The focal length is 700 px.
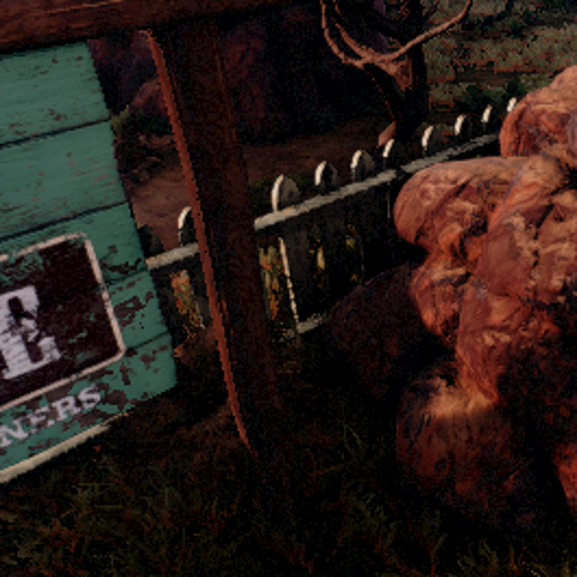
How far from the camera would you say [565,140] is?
10.8ft

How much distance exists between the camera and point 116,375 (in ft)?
7.70

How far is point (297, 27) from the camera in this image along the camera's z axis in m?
6.89

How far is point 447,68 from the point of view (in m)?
8.14

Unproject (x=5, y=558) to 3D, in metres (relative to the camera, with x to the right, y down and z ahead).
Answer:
(-1.08, 1.06, 3.30)

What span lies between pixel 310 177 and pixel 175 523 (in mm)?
3600

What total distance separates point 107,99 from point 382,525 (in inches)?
250

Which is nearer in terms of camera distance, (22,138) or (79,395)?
(22,138)

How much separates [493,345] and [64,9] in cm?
189

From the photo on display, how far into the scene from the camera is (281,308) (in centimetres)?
413

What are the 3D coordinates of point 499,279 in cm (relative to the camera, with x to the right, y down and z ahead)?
(87, -4, 277)

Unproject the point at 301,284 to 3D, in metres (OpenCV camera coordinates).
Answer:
(0.10, -0.04, 4.06)

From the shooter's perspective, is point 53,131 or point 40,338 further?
point 40,338

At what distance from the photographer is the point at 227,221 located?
2333mm

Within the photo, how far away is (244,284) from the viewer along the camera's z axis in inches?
97.4

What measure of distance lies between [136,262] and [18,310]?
0.32 meters

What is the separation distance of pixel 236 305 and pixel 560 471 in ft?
4.75

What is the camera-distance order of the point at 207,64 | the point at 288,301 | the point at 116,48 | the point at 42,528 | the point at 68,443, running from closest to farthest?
1. the point at 207,64
2. the point at 42,528
3. the point at 68,443
4. the point at 288,301
5. the point at 116,48

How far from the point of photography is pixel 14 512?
3.57 m

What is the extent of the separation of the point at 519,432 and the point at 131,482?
1.81 metres

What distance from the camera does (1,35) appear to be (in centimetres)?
177

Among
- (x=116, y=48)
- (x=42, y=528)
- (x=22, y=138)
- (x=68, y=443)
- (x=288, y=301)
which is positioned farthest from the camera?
(x=116, y=48)
